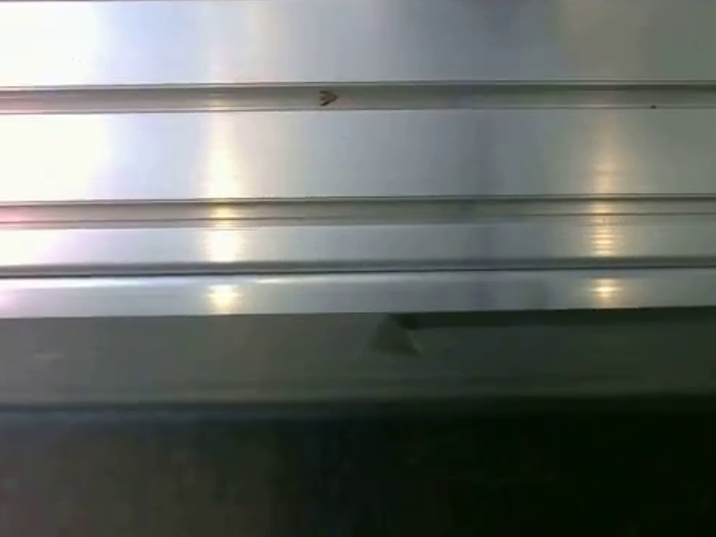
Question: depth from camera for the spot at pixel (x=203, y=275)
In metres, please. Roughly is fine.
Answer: 0.21

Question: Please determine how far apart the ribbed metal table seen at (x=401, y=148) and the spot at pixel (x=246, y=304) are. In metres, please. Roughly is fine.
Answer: 0.08

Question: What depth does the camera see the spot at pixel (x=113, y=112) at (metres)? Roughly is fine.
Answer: 0.21

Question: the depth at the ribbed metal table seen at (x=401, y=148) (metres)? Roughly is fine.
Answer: 0.21

